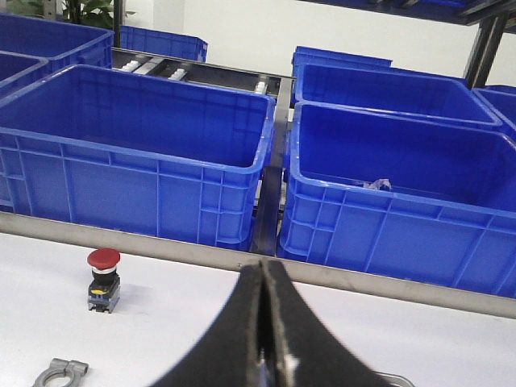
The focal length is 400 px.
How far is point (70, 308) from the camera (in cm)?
51.0
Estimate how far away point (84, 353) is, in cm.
45.1
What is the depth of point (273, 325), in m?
0.08
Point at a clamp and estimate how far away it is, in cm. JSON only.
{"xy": [60, 368], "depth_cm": 41.7}
